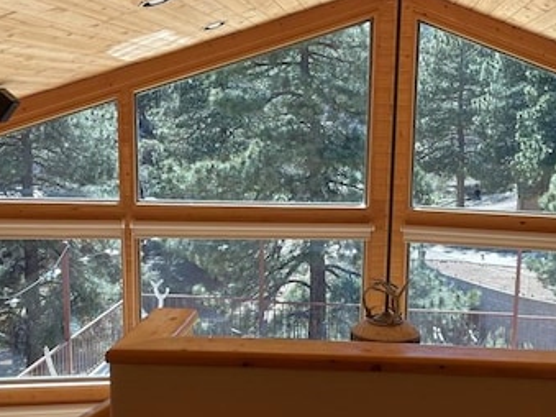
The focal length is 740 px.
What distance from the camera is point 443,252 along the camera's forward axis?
658 cm

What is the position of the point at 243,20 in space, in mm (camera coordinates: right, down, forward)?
(-260, -1492, 6130)

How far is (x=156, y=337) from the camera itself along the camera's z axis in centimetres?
191

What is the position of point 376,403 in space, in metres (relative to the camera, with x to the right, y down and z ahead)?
(0.23, 0.45, 1.66)

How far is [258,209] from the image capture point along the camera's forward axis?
6718 millimetres

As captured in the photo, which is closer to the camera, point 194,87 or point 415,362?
point 415,362

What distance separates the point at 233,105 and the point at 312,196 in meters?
1.06

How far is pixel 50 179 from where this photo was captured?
22.1ft

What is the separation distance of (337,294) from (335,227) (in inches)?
24.7

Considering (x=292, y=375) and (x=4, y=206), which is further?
(x=4, y=206)

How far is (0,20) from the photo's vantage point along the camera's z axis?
3.90 m

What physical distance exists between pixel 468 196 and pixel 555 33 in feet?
5.06

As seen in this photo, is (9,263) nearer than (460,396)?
No

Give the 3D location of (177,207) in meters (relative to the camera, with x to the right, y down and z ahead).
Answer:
(-0.87, 0.00, 6.71)

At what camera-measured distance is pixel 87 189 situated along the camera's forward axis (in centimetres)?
676

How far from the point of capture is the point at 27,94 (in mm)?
6444

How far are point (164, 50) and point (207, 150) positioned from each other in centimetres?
92

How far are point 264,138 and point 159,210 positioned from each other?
1129 mm

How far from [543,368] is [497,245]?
504cm

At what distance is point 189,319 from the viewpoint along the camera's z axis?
2.20 metres

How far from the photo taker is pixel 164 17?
16.4 ft
